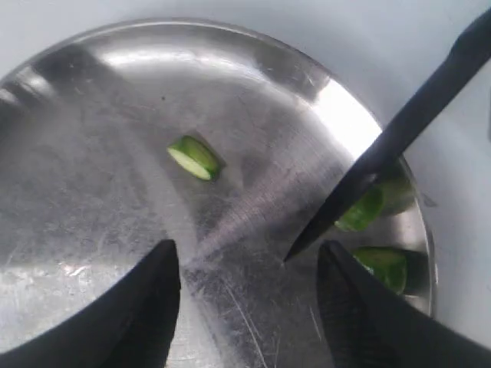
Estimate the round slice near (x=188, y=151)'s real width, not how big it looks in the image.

To fit around the round slice near (x=188, y=151), the fingers should spread 0.016 metres.

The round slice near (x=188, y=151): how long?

The estimated length of the round slice near (x=188, y=151) is 0.026 metres.

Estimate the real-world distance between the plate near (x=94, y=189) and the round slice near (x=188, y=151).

Measured in 3D, the distance from the plate near (x=94, y=189) to the round slice near (x=188, y=151) is 0.057 metres.

